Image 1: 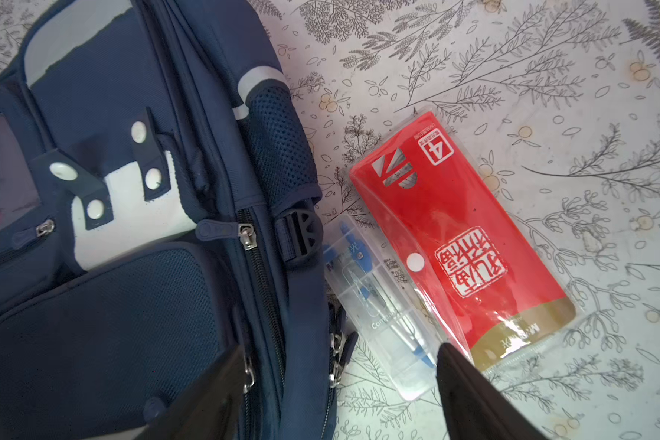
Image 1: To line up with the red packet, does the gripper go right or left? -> right
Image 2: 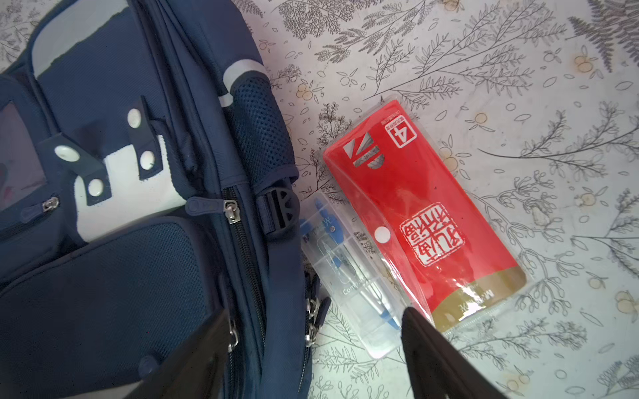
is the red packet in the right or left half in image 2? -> right
